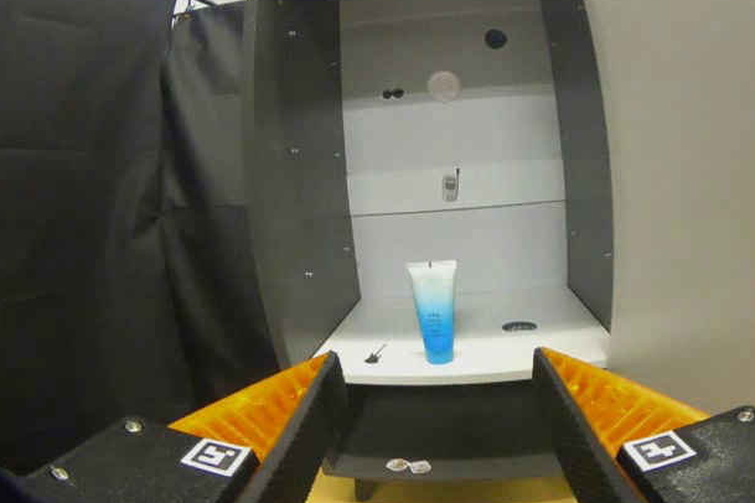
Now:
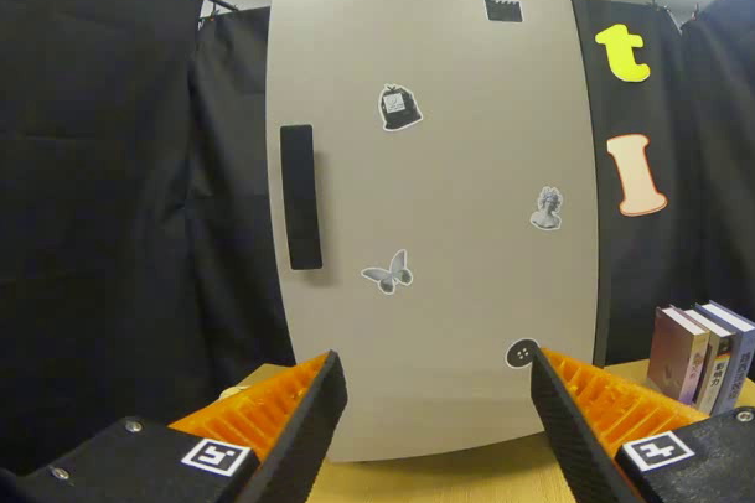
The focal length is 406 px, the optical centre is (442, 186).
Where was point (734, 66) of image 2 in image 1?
hidden
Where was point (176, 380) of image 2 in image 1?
[161, 402]
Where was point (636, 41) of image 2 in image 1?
hidden
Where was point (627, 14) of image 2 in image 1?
hidden
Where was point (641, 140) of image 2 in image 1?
hidden
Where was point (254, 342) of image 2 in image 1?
[239, 363]
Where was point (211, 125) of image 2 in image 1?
[185, 128]
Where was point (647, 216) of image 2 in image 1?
hidden
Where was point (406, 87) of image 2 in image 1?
moved
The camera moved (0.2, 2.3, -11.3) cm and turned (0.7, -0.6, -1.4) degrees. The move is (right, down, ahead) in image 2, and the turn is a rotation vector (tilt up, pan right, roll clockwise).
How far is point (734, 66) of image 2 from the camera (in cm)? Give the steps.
In image 1: hidden, so can't triangulate
Depth ≈ 100.0 cm
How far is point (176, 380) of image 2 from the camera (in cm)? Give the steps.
In image 1: (161, 402)
Lens distortion: too large to triangulate
Depth ≈ 79.6 cm
